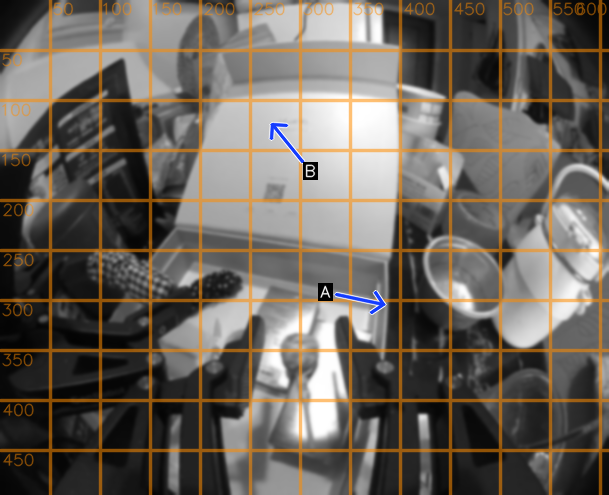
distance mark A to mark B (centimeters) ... 21.2
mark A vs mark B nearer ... mark A
